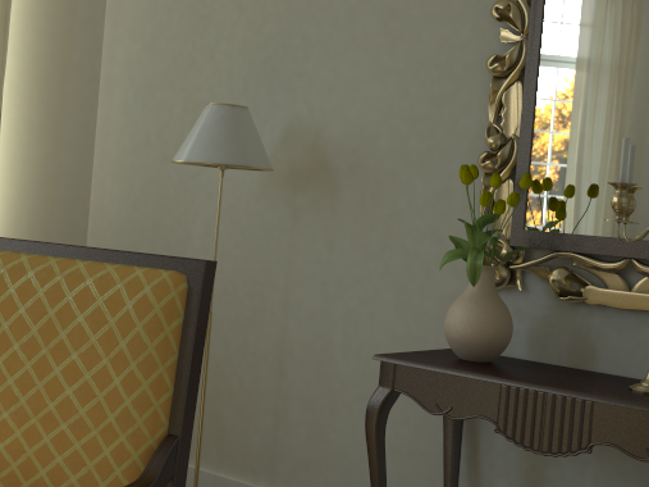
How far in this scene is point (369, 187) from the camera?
416cm

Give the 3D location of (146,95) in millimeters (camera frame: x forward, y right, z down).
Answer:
(4905, -776, -645)

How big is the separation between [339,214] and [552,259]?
2.93 feet

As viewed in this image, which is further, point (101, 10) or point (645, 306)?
point (101, 10)

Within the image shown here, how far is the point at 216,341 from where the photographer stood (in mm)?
4607

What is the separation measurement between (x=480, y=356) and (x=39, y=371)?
169 cm

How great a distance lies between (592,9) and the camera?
11.8 feet

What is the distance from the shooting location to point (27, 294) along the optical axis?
2.19 meters

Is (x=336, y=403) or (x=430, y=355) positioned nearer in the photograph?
(x=430, y=355)

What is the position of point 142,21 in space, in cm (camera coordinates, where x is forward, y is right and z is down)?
(494, -80, -98)

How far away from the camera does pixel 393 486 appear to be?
406 cm

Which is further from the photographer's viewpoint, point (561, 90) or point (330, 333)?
point (330, 333)

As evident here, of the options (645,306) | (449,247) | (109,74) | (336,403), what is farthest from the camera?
(109,74)

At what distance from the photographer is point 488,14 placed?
3.88m

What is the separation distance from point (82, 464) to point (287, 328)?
2.31 metres

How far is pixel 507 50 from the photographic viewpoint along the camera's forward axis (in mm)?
3830

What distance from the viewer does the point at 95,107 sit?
5.10 meters

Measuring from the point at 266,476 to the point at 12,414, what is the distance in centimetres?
236

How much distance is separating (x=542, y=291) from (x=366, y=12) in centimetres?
124

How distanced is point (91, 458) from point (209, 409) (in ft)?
8.36

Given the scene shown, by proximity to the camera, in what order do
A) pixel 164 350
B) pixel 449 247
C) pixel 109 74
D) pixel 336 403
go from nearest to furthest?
1. pixel 164 350
2. pixel 449 247
3. pixel 336 403
4. pixel 109 74

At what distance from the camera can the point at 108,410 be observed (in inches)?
82.1

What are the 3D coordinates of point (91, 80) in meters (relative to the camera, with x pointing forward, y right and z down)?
(5.09, -1.06, -0.74)
